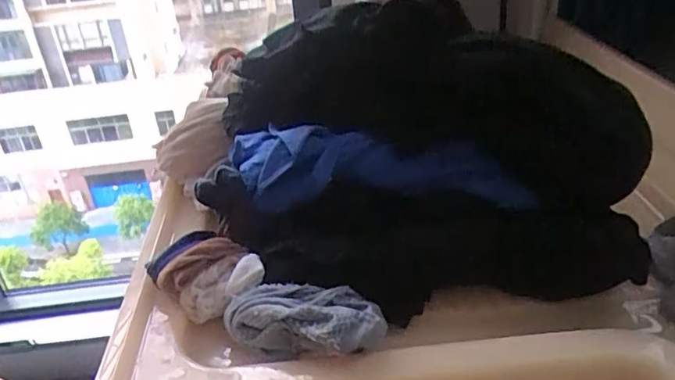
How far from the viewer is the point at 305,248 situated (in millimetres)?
489

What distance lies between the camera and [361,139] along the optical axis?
1.705 feet

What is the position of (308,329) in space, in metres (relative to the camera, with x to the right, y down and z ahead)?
(-0.021, 0.102, 0.420)

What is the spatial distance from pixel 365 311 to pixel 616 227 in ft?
0.769

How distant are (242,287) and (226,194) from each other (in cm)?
9.3

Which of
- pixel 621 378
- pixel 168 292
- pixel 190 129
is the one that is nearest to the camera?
pixel 621 378

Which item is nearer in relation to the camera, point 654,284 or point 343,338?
point 343,338

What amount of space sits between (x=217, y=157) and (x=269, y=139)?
95mm

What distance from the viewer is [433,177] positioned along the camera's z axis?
20.24 inches

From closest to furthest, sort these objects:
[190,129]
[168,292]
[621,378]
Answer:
[621,378], [168,292], [190,129]

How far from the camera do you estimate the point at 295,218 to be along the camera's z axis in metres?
0.506

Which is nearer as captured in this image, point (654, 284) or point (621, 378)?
point (621, 378)

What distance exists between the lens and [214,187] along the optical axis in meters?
0.511

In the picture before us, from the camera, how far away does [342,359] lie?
428 millimetres

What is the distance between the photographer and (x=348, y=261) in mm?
482

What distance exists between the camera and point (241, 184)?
1.668 feet

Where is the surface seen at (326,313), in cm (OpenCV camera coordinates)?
(-0.8, 9.2, 42.8)

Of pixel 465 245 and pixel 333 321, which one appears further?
pixel 465 245

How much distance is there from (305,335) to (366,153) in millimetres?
173

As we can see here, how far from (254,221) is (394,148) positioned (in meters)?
0.142

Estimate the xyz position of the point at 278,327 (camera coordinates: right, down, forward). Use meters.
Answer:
(-0.044, 0.103, 0.431)

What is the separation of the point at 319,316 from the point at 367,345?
4.3 centimetres

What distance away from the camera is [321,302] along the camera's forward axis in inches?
17.33
